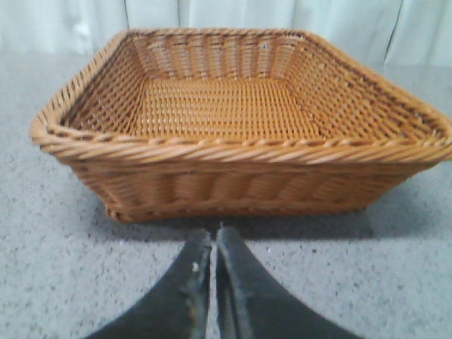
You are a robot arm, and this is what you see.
Along the tool axis, the brown wicker basket at (x=243, y=178) sits beyond the tool tip by 91 mm.
Horizontally, the brown wicker basket at (x=243, y=178) is offset from the gripper to the right.
